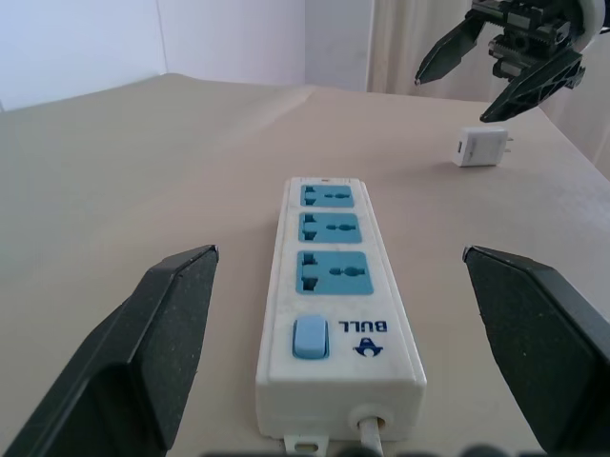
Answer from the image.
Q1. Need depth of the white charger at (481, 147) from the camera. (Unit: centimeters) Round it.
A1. The white charger at (481, 147) sits about 37 centimeters away.

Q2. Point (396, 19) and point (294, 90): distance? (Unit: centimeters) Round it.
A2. It's about 75 centimeters.

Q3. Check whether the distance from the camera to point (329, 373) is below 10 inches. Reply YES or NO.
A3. YES

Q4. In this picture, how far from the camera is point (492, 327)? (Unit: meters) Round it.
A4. 0.09 meters, roughly.

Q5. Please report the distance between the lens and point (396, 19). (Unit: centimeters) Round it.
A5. 120 centimeters, roughly.

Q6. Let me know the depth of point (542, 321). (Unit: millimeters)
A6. The depth is 70 millimeters.

